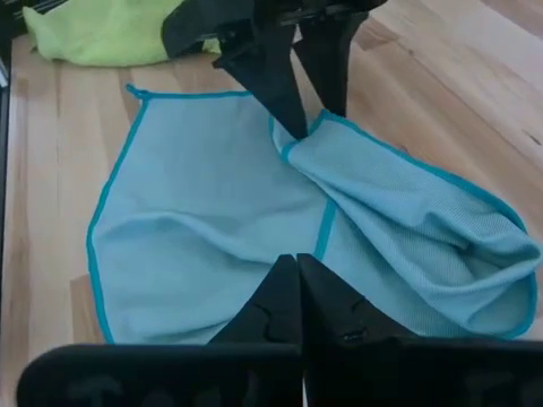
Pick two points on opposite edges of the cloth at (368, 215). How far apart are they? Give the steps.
True size ~ 30.2 cm
Opposite edges: (94, 215), (516, 215)
Apparent size = 516 - 94 = 422 px
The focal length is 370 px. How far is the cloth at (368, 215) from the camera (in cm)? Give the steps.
Depth = focal length * true size / apparent size = 370 * 30.2 / 422 = 26.5 cm
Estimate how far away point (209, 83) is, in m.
0.366
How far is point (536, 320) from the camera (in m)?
0.204
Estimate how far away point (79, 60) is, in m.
0.418
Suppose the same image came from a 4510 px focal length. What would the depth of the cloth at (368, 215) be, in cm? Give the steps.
Depth = focal length * true size / apparent size = 4510 * 30.2 / 422 = 322.8 cm
